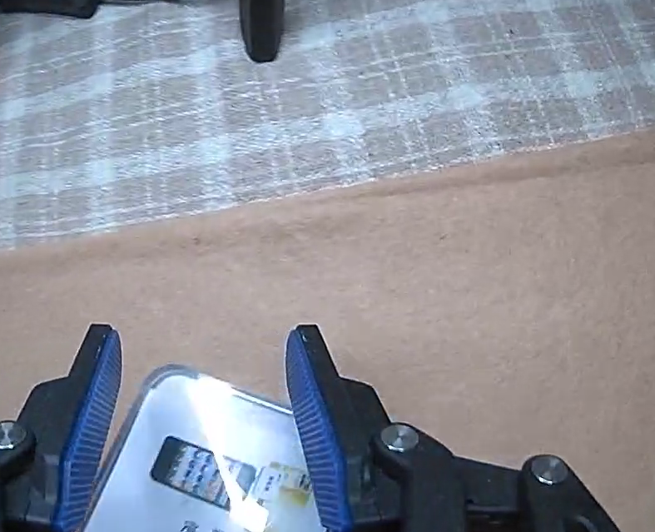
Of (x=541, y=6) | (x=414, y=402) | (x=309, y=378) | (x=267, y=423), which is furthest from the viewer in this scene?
(x=541, y=6)

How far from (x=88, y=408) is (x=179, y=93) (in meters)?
0.142

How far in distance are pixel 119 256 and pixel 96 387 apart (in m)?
0.095

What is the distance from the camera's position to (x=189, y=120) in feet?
0.609

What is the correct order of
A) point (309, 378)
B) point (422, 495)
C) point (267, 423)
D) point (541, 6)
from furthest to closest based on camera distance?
point (541, 6)
point (267, 423)
point (309, 378)
point (422, 495)

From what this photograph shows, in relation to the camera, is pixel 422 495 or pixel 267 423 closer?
pixel 422 495

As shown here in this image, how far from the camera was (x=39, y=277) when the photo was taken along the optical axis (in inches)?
6.99

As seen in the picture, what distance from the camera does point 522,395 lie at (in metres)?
0.156

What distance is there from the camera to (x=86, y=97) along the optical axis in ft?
0.632

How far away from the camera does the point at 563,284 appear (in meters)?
0.160

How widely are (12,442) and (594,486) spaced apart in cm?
17.0

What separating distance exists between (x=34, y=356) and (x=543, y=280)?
0.185 meters

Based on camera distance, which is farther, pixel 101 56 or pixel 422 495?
pixel 101 56

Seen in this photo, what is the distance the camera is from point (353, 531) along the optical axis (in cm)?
7.1

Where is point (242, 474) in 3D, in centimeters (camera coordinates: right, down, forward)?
(-2.0, 5.6, 13.0)

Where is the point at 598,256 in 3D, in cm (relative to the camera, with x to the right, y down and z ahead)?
(9.5, 0.0, 16.1)

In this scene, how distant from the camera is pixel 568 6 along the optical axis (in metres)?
0.180

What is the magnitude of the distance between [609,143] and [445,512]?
152mm

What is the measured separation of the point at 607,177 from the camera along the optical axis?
165mm

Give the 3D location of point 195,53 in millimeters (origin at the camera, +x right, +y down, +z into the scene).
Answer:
(-52, -86, 191)

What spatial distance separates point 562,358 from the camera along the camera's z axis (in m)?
0.156

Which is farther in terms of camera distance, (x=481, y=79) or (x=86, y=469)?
(x=481, y=79)

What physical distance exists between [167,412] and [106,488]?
0.096 feet
